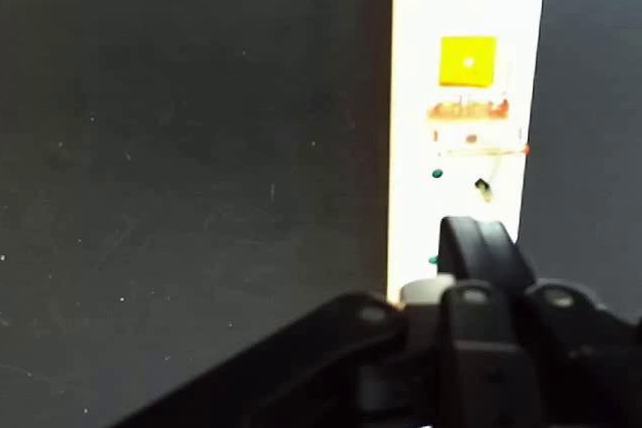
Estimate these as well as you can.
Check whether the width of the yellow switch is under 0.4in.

Nope.

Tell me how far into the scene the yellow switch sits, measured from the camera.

11.3in.

